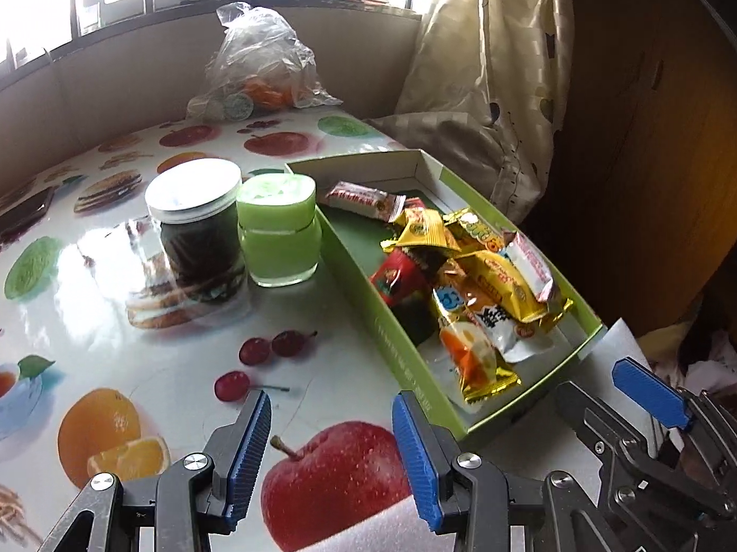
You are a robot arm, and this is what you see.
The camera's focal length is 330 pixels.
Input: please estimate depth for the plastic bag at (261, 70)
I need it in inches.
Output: Approximately 14.7 inches.
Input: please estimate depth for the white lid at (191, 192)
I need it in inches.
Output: Approximately 7.4 inches.
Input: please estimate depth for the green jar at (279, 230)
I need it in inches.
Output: Approximately 7.2 inches.
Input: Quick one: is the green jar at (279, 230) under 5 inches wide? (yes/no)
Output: Yes.
